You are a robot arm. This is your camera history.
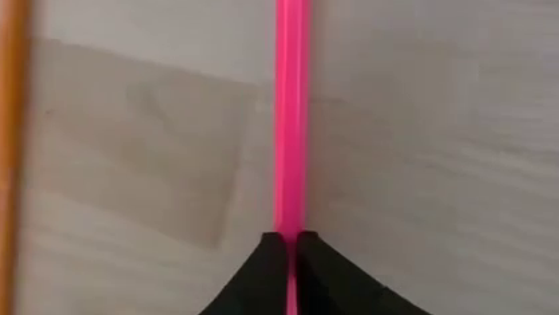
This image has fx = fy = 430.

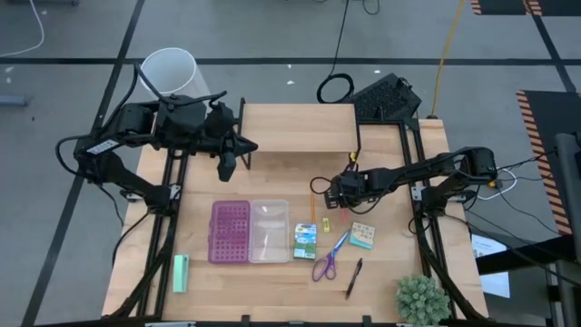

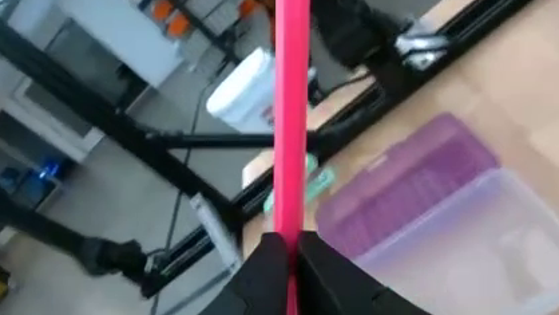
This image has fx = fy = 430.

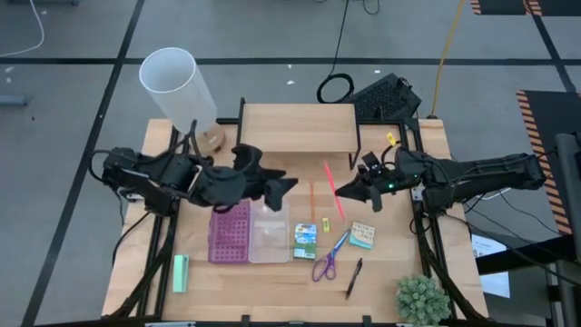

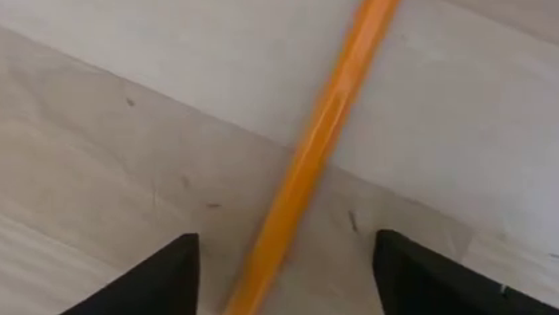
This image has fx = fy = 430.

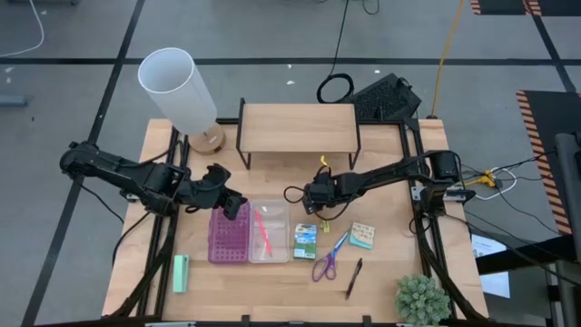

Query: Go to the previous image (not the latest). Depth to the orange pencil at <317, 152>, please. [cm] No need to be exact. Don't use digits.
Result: Eight centimetres.
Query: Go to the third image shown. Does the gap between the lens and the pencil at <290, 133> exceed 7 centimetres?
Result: Yes.
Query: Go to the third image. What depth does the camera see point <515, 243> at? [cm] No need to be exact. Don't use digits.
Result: Forty centimetres.
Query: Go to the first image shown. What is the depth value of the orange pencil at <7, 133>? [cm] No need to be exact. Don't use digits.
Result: Thirteen centimetres.
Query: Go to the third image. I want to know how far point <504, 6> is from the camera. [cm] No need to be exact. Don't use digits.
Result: Sixty-one centimetres.
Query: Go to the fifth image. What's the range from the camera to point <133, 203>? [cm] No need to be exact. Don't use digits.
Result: Nine centimetres.
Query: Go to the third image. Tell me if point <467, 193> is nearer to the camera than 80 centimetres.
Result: Yes.
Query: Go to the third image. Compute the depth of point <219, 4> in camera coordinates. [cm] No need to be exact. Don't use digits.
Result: Two hundred fifty-two centimetres.
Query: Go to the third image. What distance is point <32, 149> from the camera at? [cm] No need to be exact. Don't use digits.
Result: Five hundred one centimetres.
